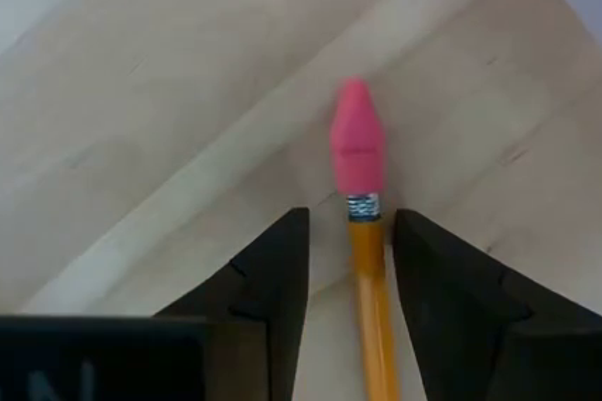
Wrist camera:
Input: How far is the pink eraser near (357, 131) from the end of the gripper fingers? Measure in inches. Round it.
Output: approximately 1 inch
Input: How far away does the orange pencil near (370, 304) sit from the point where this was shot? Measure in inches. Round it.
Output: approximately 4 inches
